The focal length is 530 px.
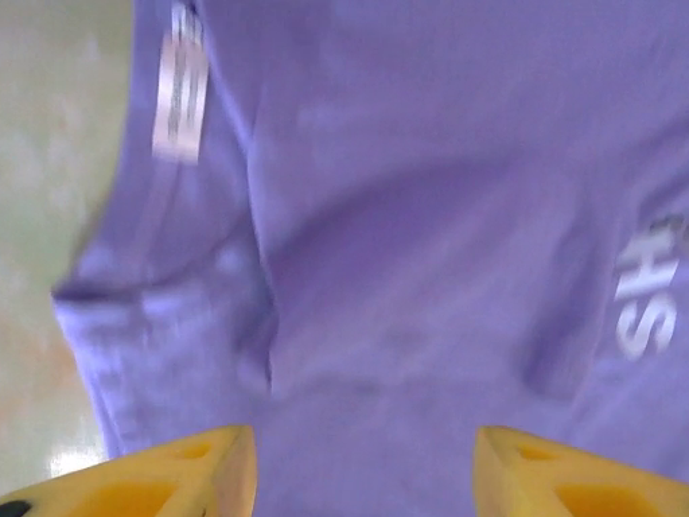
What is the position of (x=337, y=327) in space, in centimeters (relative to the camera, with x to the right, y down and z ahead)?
(-0.3, 2.8, 21.7)

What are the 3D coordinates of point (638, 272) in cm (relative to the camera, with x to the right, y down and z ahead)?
(14.0, 0.7, 24.7)

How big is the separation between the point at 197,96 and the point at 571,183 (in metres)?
0.161

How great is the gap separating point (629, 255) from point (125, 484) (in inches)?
9.44

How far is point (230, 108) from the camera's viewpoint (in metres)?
0.194

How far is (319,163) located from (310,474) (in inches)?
5.12

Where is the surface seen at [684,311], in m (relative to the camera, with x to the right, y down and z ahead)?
(0.169, 0.026, 0.257)

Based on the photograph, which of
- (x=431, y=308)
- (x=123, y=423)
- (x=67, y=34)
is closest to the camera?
(x=67, y=34)

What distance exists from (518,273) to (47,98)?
0.642 feet

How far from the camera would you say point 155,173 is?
7.56 inches

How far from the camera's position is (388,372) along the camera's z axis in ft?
0.741

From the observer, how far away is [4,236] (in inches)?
7.26

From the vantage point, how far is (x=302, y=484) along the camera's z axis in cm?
22.5

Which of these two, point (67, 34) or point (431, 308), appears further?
point (431, 308)

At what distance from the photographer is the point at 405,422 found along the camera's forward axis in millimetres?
232

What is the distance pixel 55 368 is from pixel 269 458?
0.090m

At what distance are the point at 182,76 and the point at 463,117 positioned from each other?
110mm

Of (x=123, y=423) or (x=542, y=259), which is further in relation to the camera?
(x=542, y=259)

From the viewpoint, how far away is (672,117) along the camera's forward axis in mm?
238

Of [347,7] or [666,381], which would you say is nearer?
[347,7]

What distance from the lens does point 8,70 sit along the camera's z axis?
17.7 cm

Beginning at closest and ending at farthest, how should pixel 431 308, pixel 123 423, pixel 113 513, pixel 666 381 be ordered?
pixel 113 513 < pixel 123 423 < pixel 431 308 < pixel 666 381

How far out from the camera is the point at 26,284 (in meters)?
0.188
